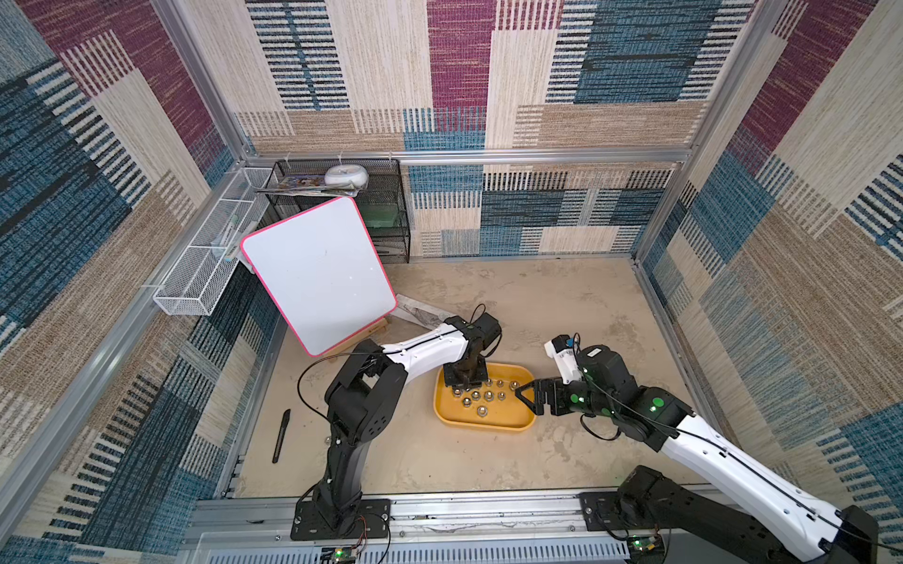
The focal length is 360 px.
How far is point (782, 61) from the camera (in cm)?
71.4
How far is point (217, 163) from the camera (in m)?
0.865
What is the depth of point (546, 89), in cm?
84.1
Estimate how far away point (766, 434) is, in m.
0.772
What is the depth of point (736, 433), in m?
0.862
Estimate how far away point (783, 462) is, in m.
0.734
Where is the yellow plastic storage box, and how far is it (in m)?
(494, 404), 0.905 m
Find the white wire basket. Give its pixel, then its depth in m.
(194, 285), 0.714 m
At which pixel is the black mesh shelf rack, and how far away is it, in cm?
(296, 191), 80.7 cm
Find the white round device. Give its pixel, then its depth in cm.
(355, 177), 89.5 cm
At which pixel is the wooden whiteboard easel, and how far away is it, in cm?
(383, 324), 100.7 cm
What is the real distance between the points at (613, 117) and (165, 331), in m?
1.115
